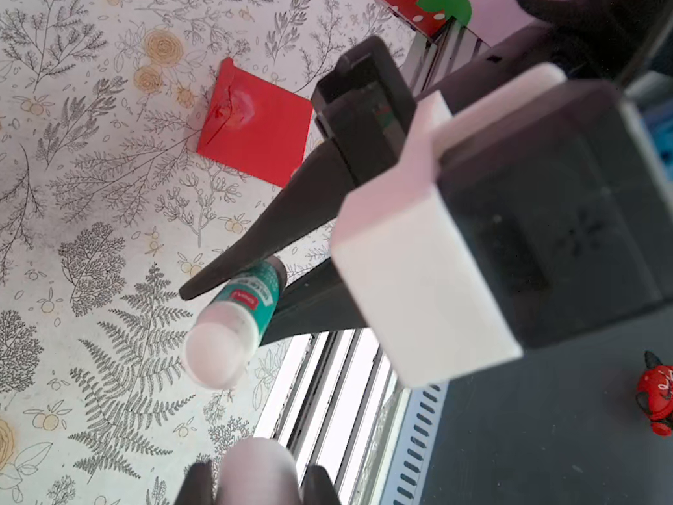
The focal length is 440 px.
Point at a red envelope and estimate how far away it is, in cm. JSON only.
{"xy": [256, 127], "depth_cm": 41.5}
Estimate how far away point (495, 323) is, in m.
0.074
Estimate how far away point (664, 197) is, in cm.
6.2
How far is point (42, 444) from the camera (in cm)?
29.5
